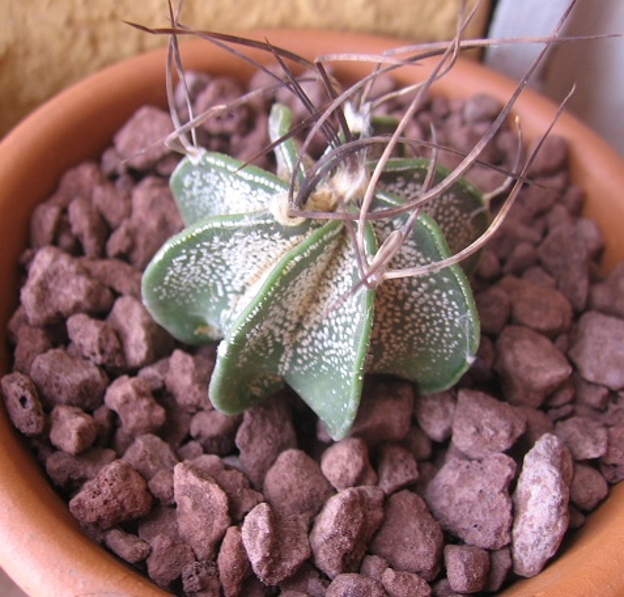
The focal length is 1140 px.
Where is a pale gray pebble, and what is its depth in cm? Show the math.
Position in the image: (540, 504)
Edge pixels: (527, 575), (554, 435)
Span in pixels = √((554 − 527)² + (575 − 435)²) = 143 px
Actual span ≈ 2.3 cm
Depth = focal length × actual span ÷ span in pixels = 1140 × 2.3 ÷ 143 = 18.3 cm
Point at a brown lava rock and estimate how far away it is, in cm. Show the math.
Position in the image: (111, 496)
Edge pixels: (72, 512), (145, 485)
Span in pixels = √((145 − 72)² + (512 − 485)²) = 78 px
Actual span ≈ 1.3 cm
Depth = focal length × actual span ÷ span in pixels = 1140 × 1.3 ÷ 78 = 19.0 cm
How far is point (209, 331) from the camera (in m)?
0.21
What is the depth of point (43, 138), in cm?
22.4
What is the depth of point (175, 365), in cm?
20.3
